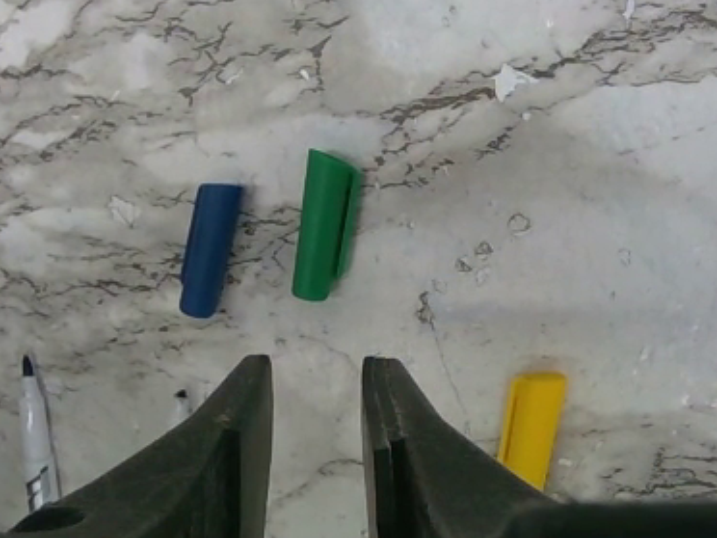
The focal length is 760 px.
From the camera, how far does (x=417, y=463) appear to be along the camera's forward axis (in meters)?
0.09

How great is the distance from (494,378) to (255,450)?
0.11 meters

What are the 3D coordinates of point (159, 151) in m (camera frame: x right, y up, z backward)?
(-0.060, 0.035, -0.229)

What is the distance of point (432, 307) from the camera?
21.5cm

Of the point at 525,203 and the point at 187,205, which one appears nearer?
the point at 525,203

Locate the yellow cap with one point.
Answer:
[531, 427]

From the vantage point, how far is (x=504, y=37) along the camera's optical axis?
0.646 ft

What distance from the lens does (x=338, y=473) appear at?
233mm

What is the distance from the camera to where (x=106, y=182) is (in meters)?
0.24

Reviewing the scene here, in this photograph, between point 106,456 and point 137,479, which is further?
point 106,456

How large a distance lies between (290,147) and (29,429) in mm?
133

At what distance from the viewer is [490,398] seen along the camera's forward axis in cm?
21.6

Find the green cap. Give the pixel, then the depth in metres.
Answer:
(324, 224), 0.209 metres

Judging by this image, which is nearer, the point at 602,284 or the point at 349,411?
the point at 602,284

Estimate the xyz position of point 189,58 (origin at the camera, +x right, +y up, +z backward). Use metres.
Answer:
(-0.049, 0.061, -0.221)

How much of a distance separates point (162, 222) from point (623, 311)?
0.448ft

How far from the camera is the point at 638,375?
0.20 m

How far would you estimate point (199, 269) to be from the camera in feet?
0.73

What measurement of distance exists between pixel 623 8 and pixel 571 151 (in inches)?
1.44
